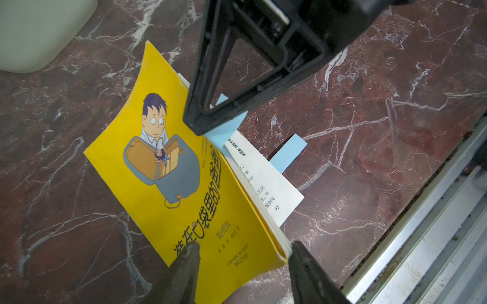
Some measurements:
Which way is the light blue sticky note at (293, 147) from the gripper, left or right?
right

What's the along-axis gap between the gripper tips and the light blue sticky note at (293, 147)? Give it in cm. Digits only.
13

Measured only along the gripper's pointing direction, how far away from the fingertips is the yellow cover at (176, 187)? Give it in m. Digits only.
0.07

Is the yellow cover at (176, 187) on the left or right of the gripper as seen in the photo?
left

